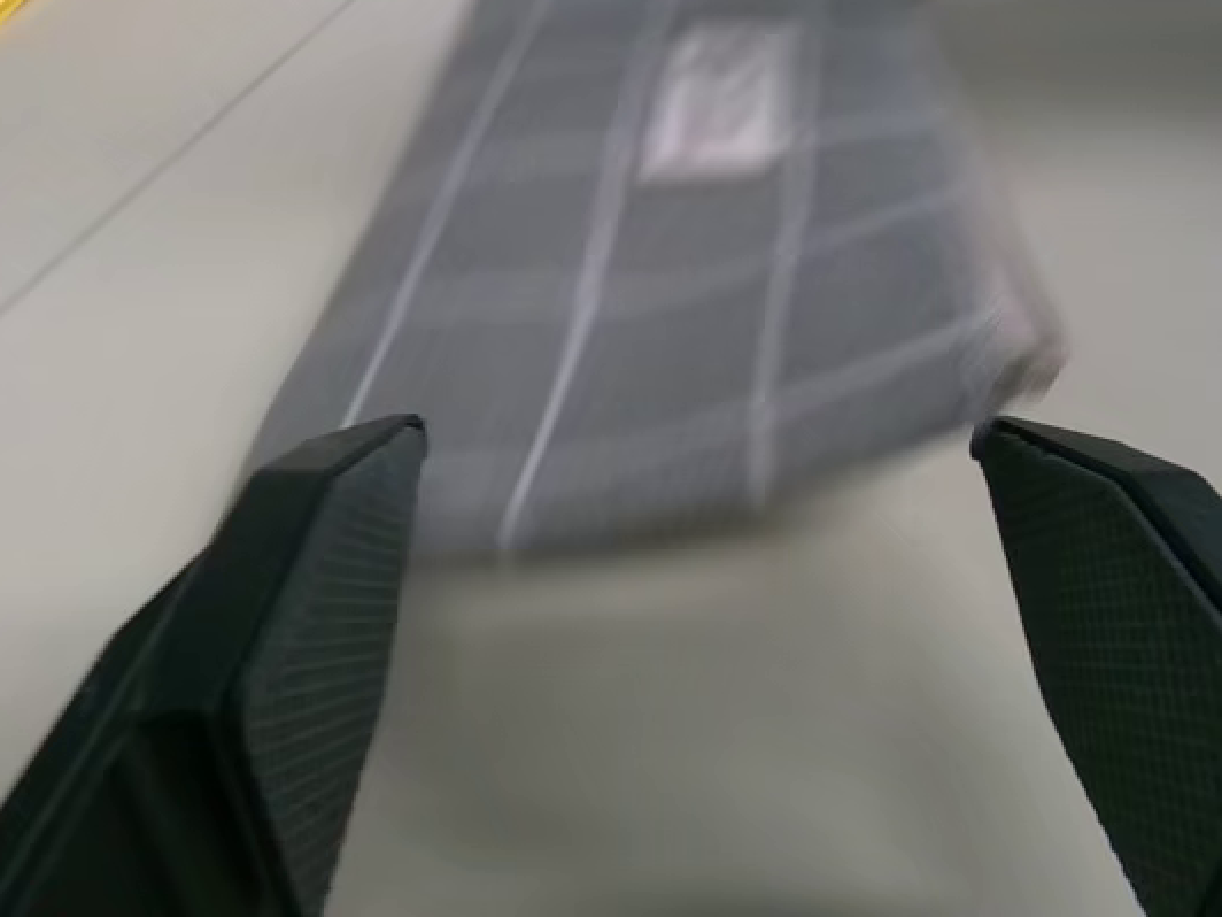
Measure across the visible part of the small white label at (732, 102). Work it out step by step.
Actual size ≈ 3.4 cm
Opposite edges: (655, 98), (790, 106)
Size in pixels = √((790 - 655)² + (106 - 98)²) = 135 px
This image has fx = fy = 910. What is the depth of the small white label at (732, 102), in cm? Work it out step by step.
Distance from the camera = focal length · actual size / size in pixels = 910 · 3.4 / 135 = 22.9 cm
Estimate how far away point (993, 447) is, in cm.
9.7
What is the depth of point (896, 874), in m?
0.091
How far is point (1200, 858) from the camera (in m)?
0.064
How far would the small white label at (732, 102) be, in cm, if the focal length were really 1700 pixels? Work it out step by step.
Distance from the camera = focal length · actual size / size in pixels = 1700 · 3.4 / 135 = 42.8 cm
